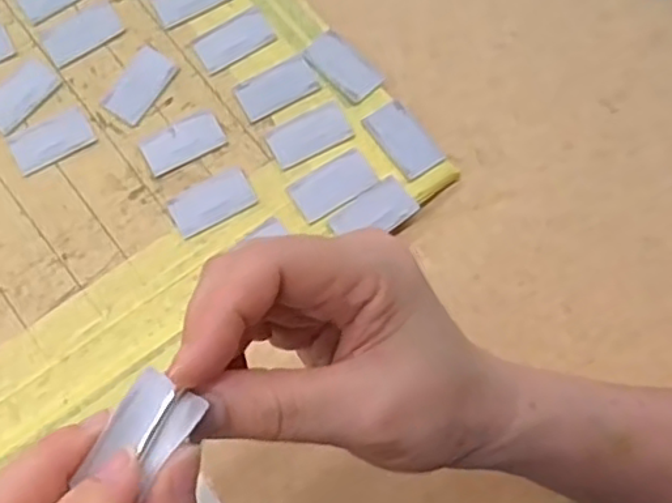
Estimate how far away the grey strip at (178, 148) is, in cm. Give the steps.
Opposite edges: (145, 161), (219, 124)
True size ~ 4.3 cm
Size in the image = sqrt((219 - 145)**2 + (161 - 124)**2) = 83 px
Focal length ~ 750 px
Distance from the camera = focal length * true size / size in the image = 750 * 4.3 / 83 = 38.9 cm
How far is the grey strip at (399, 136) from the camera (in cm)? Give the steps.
Opposite edges: (378, 109), (429, 170)
True size ~ 4.1 cm
Size in the image = sqrt((429 - 378)**2 + (170 - 109)**2) = 80 px
Distance from the camera = focal length * true size / size in the image = 750 * 4.1 / 80 = 38.4 cm
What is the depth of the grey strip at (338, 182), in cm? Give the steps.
Opposite edges: (297, 207), (368, 162)
True size ~ 4.3 cm
Size in the image = sqrt((368 - 297)**2 + (207 - 162)**2) = 84 px
Distance from the camera = focal length * true size / size in the image = 750 * 4.3 / 84 = 38.4 cm
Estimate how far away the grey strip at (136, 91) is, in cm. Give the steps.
Opposite edges: (162, 53), (116, 117)
True size ~ 4.2 cm
Size in the image = sqrt((162 - 116)**2 + (117 - 53)**2) = 79 px
Distance from the camera = focal length * true size / size in the image = 750 * 4.2 / 79 = 39.9 cm
